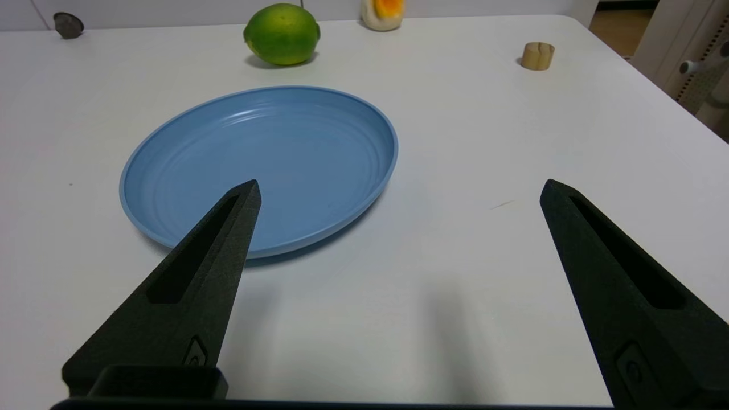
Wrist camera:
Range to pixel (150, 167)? 0.280 metres
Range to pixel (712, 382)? 0.061 metres
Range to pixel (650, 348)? 0.068 metres
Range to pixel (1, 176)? 0.307 metres
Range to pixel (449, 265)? 0.226 metres
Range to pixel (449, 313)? 0.202 metres
